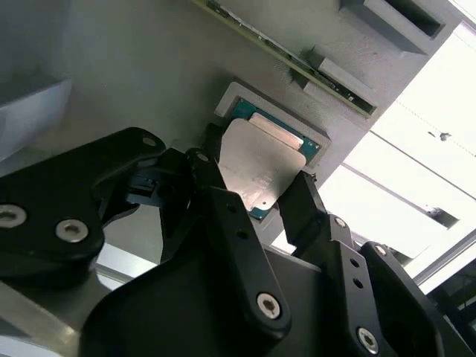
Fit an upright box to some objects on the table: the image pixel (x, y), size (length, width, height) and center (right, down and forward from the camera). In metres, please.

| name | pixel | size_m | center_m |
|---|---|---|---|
| gray plastic slot holder | [325, 65] | [0.029, 0.006, 0.031] | [0.044, -0.045, 0.129] |

